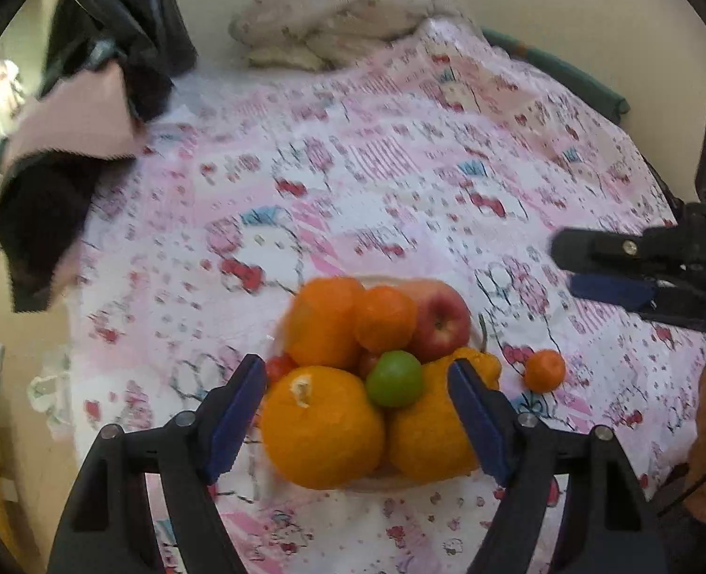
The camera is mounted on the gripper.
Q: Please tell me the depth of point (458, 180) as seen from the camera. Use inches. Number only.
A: 16
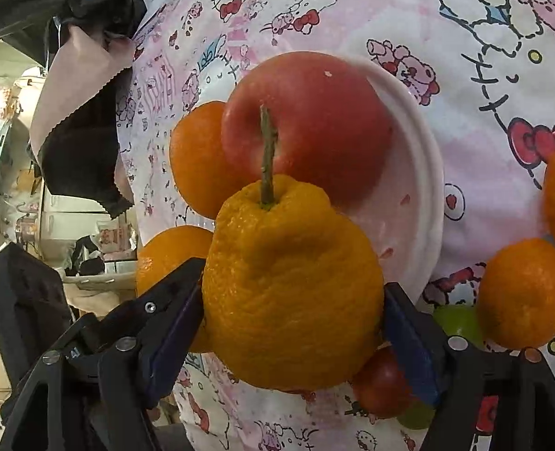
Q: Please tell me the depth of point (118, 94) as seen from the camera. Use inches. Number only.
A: 18
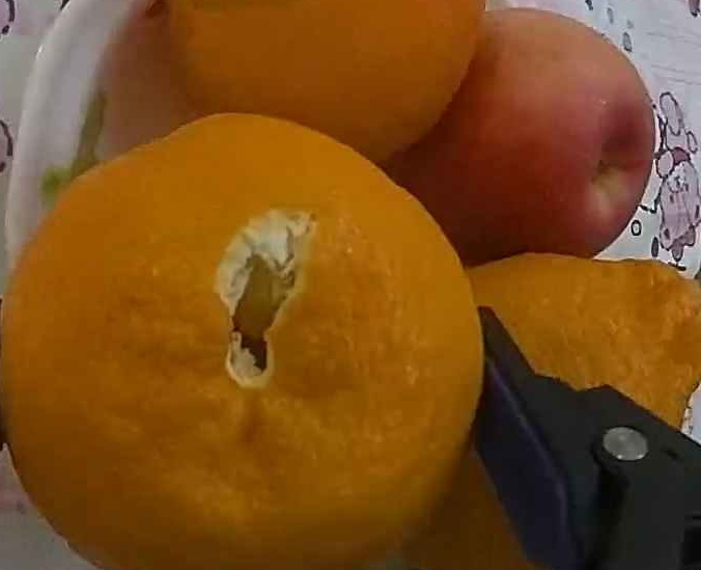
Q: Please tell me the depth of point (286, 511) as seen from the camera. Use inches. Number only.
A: 3
